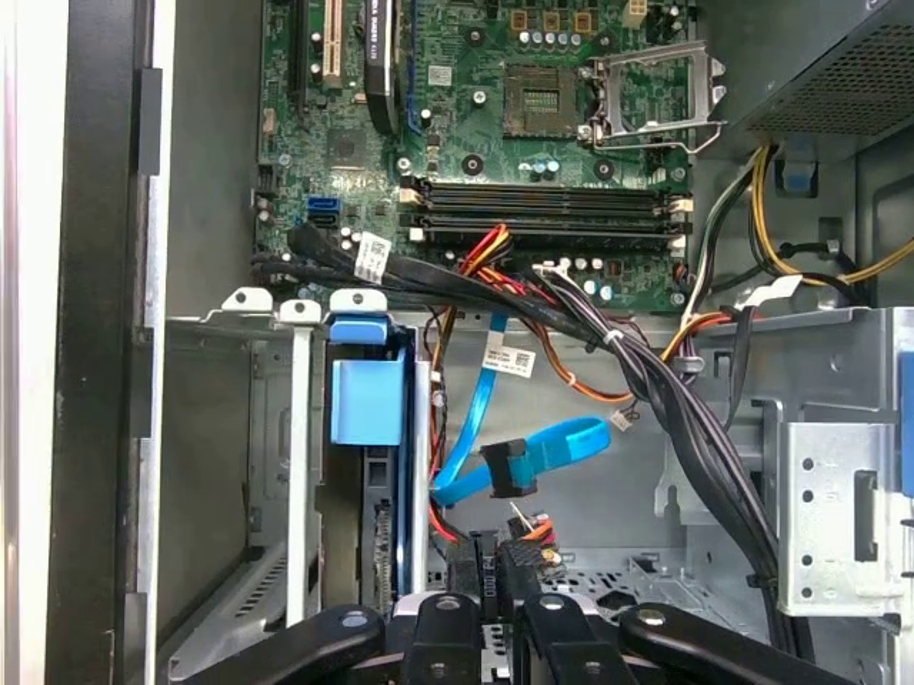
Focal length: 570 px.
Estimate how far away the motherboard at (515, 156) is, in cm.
32.2
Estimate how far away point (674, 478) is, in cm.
27.6
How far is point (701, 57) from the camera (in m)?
0.30
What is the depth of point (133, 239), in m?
0.16
